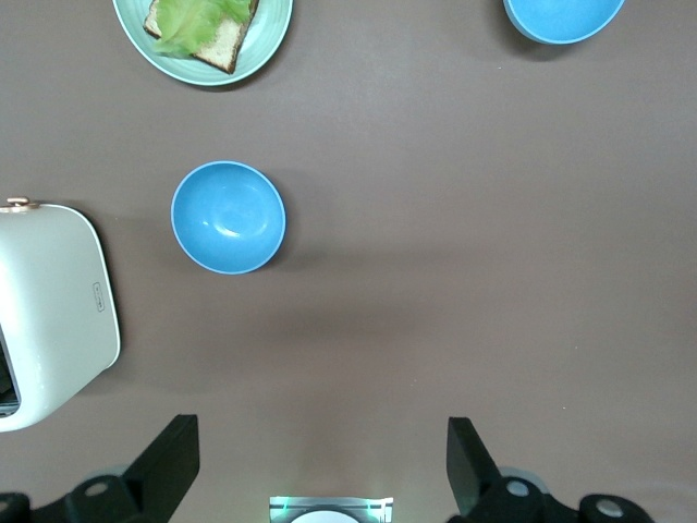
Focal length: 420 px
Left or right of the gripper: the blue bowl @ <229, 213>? Left
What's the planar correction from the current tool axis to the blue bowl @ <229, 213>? 146 mm left / 97 mm up
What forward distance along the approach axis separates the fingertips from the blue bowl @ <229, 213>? 379 mm
